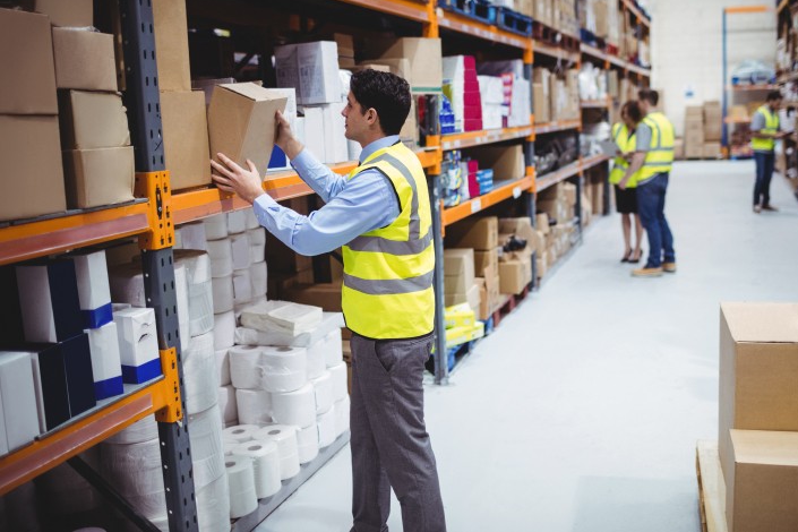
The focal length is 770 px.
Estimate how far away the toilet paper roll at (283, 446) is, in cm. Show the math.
Edges: (266, 425), (295, 475)
Actual size ≈ 25.3 cm
Apparent size = √((295 − 266)² + (475 − 425)²) = 58 px
Depth = focal length × actual size ÷ apparent size = 770 × 25.3 ÷ 58 = 335.9 cm
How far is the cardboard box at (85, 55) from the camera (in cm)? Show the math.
Edges: (53, 59), (115, 59)
Actual size ≈ 16.3 cm
Apparent size = 115 − 53 = 62 px
Depth = focal length × actual size ÷ apparent size = 770 × 16.3 ÷ 62 = 202.4 cm
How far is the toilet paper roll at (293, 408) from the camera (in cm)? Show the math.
Edges: (271, 405), (316, 405)
Actual size ≈ 20.0 cm
Apparent size = 316 − 271 = 45 px
Depth = focal length × actual size ÷ apparent size = 770 × 20.0 ÷ 45 = 342.2 cm
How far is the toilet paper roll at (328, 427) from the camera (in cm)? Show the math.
Edges: (334, 406), (320, 449)
Actual size ≈ 21.8 cm
Apparent size = √((334 − 320)² + (449 − 406)²) = 45 px
Depth = focal length × actual size ÷ apparent size = 770 × 21.8 ÷ 45 = 373.0 cm
